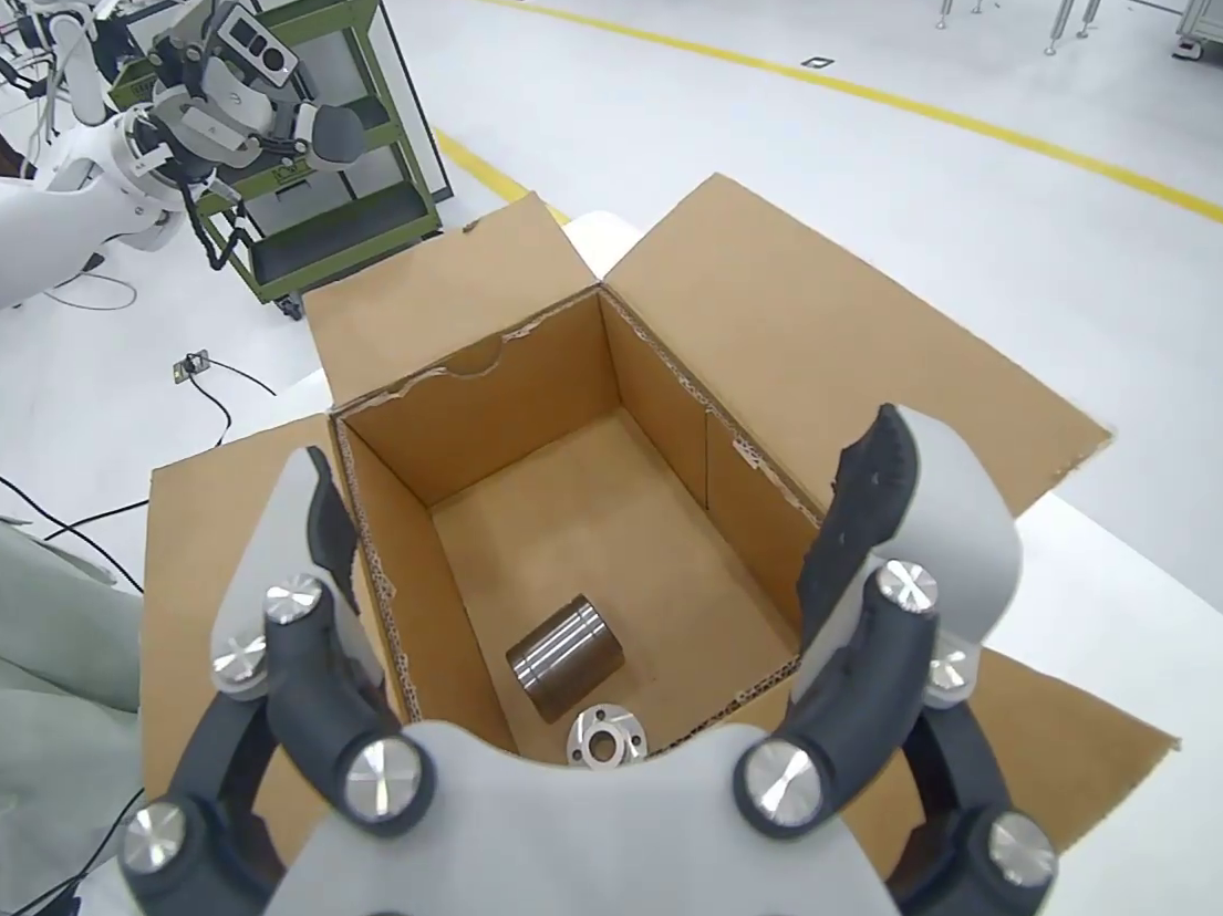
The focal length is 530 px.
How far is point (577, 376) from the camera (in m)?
0.47
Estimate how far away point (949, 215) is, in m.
1.55
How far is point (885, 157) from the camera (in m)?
1.77
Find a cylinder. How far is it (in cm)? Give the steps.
Location: (566, 656)
Edge pixels: (524, 692), (608, 625)
Apparent size = sqrt((608 - 524)**2 + (692 - 625)**2) = 107 px
Physical size ~ 7.1 cm
Distance = focal length * physical size / apparent size = 530 * 7.1 / 107 = 35.2 cm
